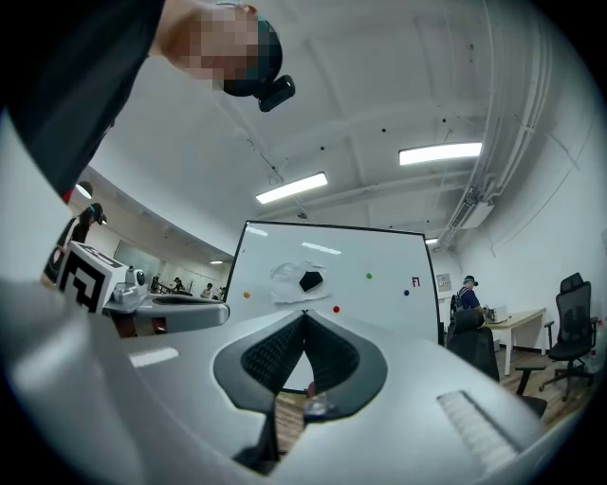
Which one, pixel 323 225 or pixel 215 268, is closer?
pixel 323 225

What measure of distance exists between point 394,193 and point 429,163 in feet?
3.06

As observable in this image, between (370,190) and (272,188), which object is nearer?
(272,188)

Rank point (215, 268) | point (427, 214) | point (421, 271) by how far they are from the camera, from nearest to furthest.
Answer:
point (421, 271) → point (427, 214) → point (215, 268)

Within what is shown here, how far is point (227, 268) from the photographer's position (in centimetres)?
529.7

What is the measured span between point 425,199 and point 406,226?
1107 millimetres

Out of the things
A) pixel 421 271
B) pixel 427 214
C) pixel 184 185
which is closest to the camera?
pixel 421 271

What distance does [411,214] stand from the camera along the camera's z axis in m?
3.14

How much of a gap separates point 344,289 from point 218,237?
454.5 cm

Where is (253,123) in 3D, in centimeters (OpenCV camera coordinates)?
(-87.3, -198.7, 195.3)

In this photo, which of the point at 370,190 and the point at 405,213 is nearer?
the point at 370,190

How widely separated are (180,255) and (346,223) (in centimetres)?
550.9

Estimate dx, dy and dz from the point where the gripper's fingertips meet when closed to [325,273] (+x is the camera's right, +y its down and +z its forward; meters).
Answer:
(0.115, 0.120, 0.621)

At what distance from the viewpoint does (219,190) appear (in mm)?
3151

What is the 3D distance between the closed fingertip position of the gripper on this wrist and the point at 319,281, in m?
0.60

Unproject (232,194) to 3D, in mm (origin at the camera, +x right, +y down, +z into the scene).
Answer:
(-1793, -1132, 3239)

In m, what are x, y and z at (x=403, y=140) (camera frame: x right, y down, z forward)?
(1.692, -1.713, 1.866)

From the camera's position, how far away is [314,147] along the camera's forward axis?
7.601 feet

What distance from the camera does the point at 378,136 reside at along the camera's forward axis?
193.0 cm

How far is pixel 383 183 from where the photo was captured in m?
2.56

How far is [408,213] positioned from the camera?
314.2 cm

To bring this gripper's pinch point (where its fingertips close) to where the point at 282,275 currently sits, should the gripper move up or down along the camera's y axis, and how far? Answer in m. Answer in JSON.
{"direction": "down", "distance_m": 0.130}

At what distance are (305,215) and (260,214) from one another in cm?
138.8

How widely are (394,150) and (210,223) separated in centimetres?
493.2

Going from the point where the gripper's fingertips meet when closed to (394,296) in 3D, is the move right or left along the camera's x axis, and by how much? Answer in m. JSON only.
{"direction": "right", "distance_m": 0.476}

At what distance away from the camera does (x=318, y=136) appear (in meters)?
2.13

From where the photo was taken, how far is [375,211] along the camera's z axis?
330.0 cm
